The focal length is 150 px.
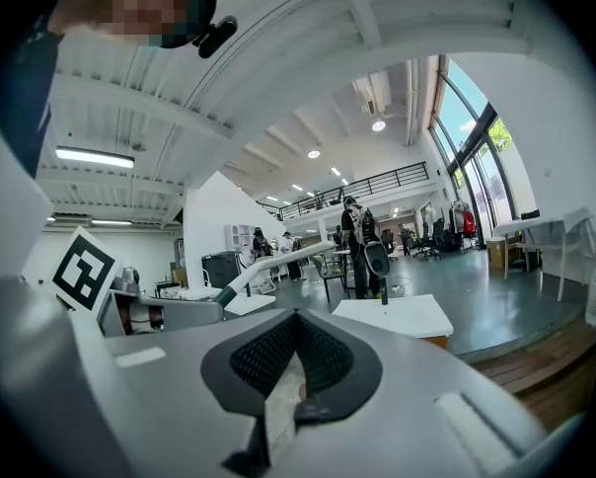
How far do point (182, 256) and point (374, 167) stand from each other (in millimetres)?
7896

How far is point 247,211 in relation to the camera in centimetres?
454.7

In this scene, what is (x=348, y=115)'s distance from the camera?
452.6 cm

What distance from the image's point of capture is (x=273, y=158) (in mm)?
7125

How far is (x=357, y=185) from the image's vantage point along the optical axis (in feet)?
20.417

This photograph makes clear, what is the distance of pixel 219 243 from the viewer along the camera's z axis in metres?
3.529

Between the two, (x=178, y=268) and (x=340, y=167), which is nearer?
(x=178, y=268)

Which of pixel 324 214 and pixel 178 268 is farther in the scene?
pixel 324 214

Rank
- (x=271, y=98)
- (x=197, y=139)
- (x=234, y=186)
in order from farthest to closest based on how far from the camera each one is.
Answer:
(x=234, y=186), (x=197, y=139), (x=271, y=98)

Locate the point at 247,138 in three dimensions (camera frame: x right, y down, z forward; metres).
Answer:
(-0.617, -1.210, 1.535)

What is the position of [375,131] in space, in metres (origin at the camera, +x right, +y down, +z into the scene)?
(3.428, -4.710, 5.229)

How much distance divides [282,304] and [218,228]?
252.7 cm

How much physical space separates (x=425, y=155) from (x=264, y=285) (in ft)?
22.708

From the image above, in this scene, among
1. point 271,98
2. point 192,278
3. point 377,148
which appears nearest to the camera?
point 271,98

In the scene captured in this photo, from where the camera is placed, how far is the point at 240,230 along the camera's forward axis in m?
3.983

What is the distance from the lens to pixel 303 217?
757.1 cm

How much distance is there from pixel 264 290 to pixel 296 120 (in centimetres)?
619.6

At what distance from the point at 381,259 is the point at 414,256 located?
3962mm

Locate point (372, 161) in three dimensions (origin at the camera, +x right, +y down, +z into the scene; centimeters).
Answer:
(335.3, -346.8, 578.6)

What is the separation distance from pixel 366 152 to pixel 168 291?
8242 mm

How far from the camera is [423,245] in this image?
12.578ft

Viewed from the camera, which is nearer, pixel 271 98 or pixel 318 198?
pixel 271 98

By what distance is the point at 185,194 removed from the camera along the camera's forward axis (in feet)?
7.740
